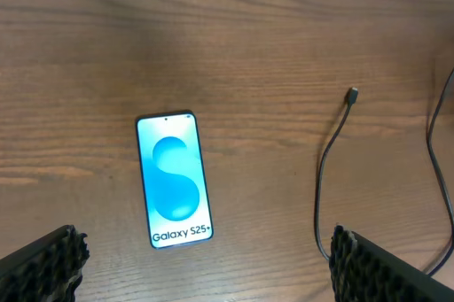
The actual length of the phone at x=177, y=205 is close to 15.9 centimeters.
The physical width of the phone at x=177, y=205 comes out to 7.4 centimeters.
